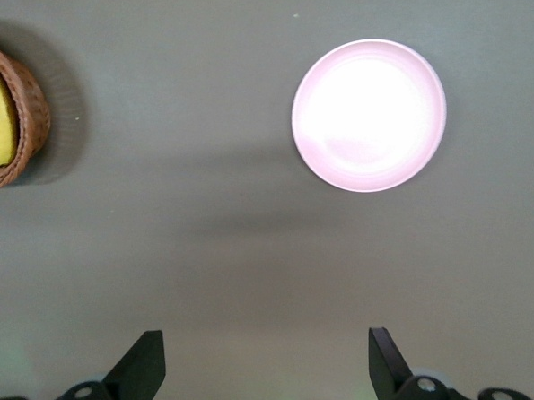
* **the pink plate at (370,115) target offset from the gripper tips:** right: 4.8 in, up: 5.9 in, forward: 12.7 in
